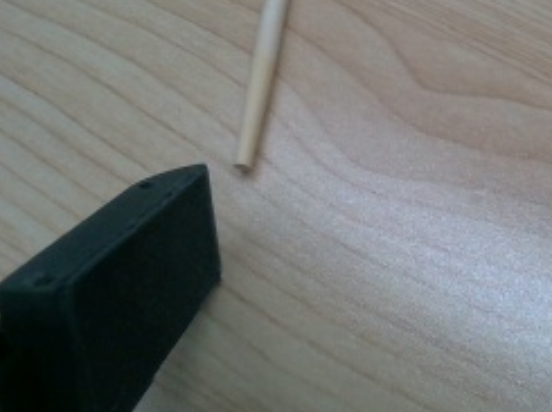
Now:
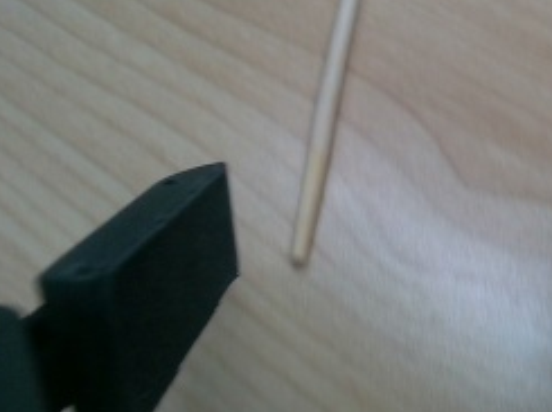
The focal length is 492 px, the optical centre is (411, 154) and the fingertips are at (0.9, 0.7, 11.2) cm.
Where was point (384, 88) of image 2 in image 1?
out of view
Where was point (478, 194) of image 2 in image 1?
[438, 95]
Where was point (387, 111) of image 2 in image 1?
[337, 18]
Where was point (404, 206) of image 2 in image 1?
[356, 111]
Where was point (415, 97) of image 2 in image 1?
[367, 3]
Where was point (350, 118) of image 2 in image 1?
[298, 27]
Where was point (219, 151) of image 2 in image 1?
[171, 75]
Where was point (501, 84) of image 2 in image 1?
out of view
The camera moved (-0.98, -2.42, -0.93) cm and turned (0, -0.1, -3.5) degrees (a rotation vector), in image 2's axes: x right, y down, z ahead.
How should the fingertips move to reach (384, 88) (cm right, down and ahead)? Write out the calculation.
In image 1: out of view, so can't triangulate
Depth by eye ≈ 13.9 cm
Right of the camera = (x - centre x) × depth / focal length = (384 - 411) × 13.9 / 492 = -0.8 cm
Down from the camera = (y - centre y) × depth / focal length = (88 - 154) × 13.9 / 492 = -1.9 cm
From the fingertips = (right, down, depth) - fingertips = (-0.8, -1.9, 13.9) - (0.9, 0.7, 11.2) = (-1.7, -2.6, 2.7) cm
Between the fingers? no
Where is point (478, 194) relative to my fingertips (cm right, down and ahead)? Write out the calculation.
In image 1: (438, 95)
Lens distortion: small
With the camera's turn undone = (438, 95) rotated by (0, 0.1, 3.5) degrees = (442, 97)
Parallax in y = 97 - 194 = -97 px
Pixels from centre = 97 - 154 = -57 px
Depth = (focal length × move down - pixels from centre × move ahead) / parallax = (492 × (-2.42) - (-57) × (-0.93)) / (-97) = (-1190.64 - 53.01) / (-97) = -1243.65 / (-97) = 12.8 cm
Right of the camera = (x - centre x) × depth / focal length = (478 - 411) × 12.8 / 492 = 1.7 cm
Down from the camera = (y - centre y) × depth / focal length = (194 - 154) × 12.8 / 492 = 1.0 cm
From the fingertips = (right, down, depth) - fingertips = (1.7, 1.0, 12.8) - (0.9, 0.7, 11.2) = (0.8, 0.3, 1.6) cm
Between the fingers? maybe
